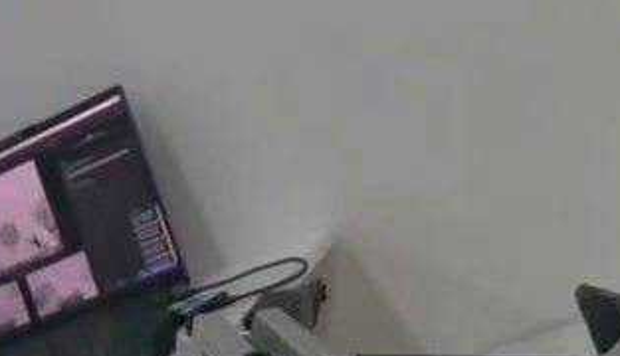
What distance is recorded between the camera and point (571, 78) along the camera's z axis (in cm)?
66.3

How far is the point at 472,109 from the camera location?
707 millimetres

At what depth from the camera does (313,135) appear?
77.5 centimetres

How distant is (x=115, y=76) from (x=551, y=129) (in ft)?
1.725

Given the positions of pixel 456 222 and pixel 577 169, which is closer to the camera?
pixel 577 169

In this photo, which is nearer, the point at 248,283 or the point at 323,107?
the point at 248,283

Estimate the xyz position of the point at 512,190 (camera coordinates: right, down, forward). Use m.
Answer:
(0.228, 0.015, 0.713)

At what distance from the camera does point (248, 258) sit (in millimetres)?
841

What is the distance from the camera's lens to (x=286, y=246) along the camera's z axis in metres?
0.812

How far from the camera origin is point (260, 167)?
0.806 metres

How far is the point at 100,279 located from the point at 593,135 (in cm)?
61.2

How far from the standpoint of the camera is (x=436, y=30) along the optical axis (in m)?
0.699

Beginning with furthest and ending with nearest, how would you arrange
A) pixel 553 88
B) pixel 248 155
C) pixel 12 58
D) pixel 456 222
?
pixel 12 58 → pixel 248 155 → pixel 456 222 → pixel 553 88

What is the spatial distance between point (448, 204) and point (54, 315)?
0.514 meters

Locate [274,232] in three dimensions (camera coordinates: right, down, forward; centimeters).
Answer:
(-3.9, 6.5, 82.2)

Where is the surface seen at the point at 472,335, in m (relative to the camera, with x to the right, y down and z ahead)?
(0.194, 0.187, 0.769)

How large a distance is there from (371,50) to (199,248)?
33.4 centimetres

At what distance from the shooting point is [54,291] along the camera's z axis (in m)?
0.888

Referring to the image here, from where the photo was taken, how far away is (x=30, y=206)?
2.918ft

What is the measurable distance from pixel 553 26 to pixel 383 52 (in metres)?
0.190

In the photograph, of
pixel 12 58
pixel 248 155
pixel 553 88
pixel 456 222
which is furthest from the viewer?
pixel 12 58

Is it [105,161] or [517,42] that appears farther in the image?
[105,161]
